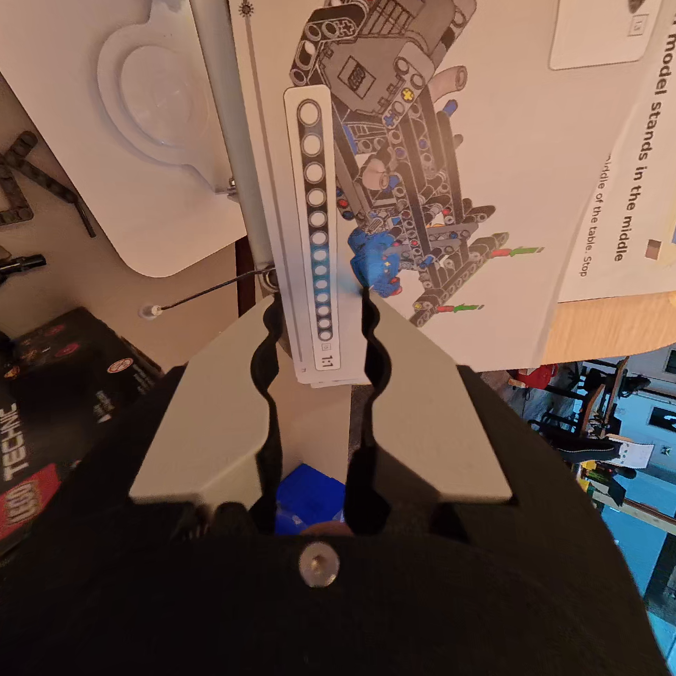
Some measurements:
### The spot at (415, 413) and the spot at (178, 357): which of them is farther from the lens?
The spot at (178, 357)

### How far is the spot at (283, 109) from me, looking through this camera? Round it.
Around 10 centimetres

### Camera distance of the spot at (350, 213)? Round it.
Around 12 centimetres

### distance camera the spot at (659, 478)
Round it.
Around 519 centimetres

### What is the depth value of the spot at (12, 99)? Round it.
Around 19 centimetres

### How far into the scene is the spot at (238, 405), counting from the camera? Round it.
Around 8 centimetres

